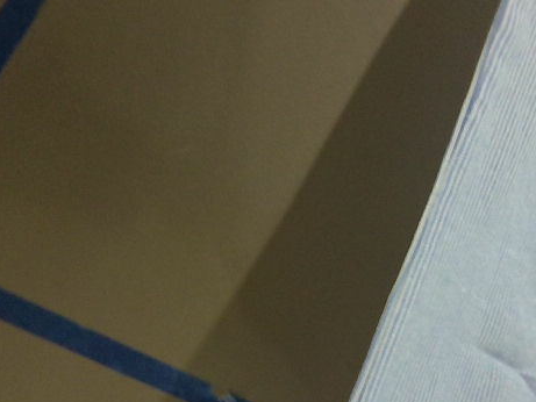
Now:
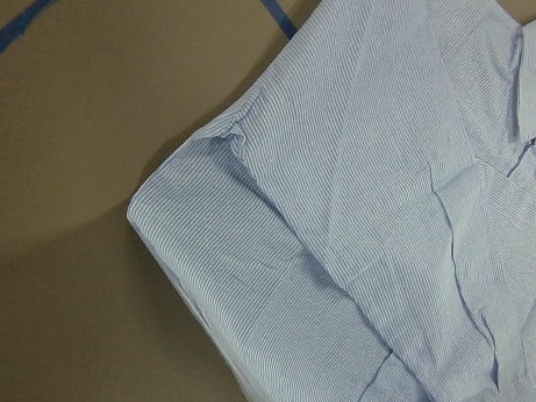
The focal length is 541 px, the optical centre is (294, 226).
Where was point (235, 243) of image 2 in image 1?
out of view
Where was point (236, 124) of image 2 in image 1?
out of view
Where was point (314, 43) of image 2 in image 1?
out of view
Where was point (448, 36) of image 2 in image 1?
out of view
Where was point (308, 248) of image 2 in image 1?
out of view
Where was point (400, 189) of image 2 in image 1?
out of view
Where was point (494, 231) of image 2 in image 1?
out of view
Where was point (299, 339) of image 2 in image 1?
out of view
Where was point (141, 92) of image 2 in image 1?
out of view
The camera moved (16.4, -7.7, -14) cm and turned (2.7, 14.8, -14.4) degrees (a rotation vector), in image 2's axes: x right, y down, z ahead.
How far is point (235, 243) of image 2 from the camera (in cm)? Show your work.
Same point in image 1: out of view, so can't triangulate
Depth by eye ≈ 40.6 cm
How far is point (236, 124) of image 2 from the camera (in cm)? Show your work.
Same point in image 1: out of view, so can't triangulate
Depth by eye ≈ 38.5 cm
